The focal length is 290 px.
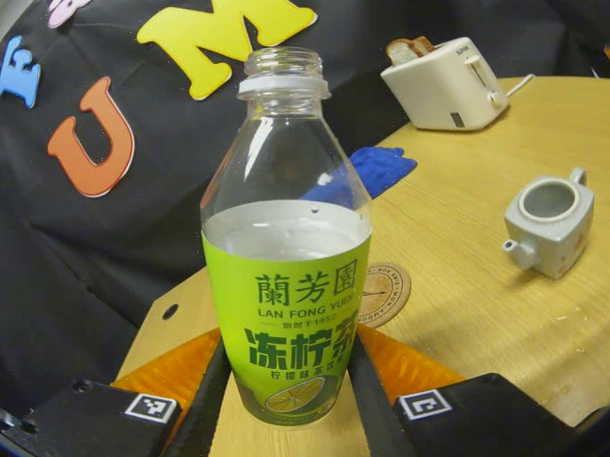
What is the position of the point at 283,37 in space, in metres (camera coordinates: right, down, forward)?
(-0.034, -0.435, 0.449)

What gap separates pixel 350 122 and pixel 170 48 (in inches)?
17.02

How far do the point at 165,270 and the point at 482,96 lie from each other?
825mm

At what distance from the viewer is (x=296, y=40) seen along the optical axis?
454 mm

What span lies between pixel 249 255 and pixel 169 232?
64.2cm

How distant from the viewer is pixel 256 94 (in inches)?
3.35

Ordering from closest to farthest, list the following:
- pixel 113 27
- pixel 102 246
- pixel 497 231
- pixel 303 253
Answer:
pixel 303 253 → pixel 497 231 → pixel 113 27 → pixel 102 246

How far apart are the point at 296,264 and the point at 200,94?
22.17 inches

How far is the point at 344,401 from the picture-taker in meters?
0.181

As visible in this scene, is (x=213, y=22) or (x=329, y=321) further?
(x=213, y=22)

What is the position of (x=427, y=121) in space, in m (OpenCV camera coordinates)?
(0.231, -0.221, 0.456)

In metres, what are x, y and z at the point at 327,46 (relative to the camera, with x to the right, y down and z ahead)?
(0.054, -0.419, 0.468)

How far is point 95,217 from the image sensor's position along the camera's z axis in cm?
59.8

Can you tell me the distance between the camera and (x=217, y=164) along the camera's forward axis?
1.845 feet

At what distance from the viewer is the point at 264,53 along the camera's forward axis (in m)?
0.081

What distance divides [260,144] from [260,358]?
0.089 metres

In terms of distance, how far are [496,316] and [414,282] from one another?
0.092 metres

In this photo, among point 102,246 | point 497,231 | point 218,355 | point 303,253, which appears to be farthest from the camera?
point 102,246

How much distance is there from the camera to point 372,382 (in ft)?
0.300

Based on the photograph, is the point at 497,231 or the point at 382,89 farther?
the point at 382,89

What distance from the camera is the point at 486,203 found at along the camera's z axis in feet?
0.870

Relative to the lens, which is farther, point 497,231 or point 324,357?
point 497,231

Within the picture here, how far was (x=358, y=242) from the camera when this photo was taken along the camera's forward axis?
0.296 ft
